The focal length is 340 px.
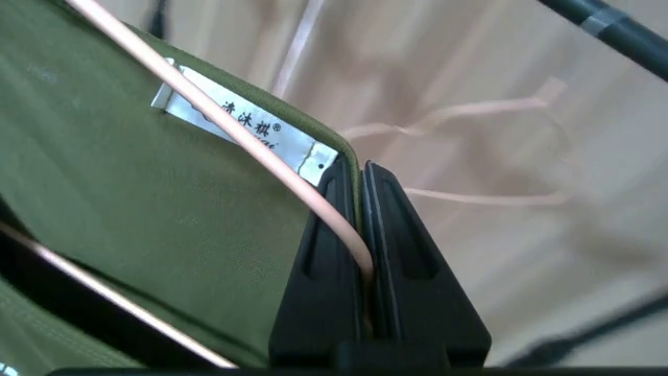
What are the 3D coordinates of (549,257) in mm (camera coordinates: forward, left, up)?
(716, -462, -140)

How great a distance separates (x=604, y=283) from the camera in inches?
27.68

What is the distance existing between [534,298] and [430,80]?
569 millimetres

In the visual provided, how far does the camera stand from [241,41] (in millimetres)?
696

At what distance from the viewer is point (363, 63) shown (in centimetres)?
65.1

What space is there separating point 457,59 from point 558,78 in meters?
0.16

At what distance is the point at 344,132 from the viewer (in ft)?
2.45

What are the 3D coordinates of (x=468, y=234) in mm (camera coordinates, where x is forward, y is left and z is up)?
(773, -310, -99)

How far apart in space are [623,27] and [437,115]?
39.2 centimetres

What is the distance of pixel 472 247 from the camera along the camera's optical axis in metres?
0.79

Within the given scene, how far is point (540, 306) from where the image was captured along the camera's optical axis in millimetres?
797

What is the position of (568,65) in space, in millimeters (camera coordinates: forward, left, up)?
(529, -373, 199)

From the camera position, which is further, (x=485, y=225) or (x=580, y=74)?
(x=485, y=225)

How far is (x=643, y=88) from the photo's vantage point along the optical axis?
504mm

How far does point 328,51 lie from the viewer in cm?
65.4

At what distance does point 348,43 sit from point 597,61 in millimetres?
401

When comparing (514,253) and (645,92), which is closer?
(645,92)

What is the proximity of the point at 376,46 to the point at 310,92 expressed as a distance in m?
0.17

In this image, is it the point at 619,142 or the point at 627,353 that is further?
the point at 627,353

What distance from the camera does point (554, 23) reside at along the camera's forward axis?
0.51 metres

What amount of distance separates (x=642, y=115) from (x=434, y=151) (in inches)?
12.90
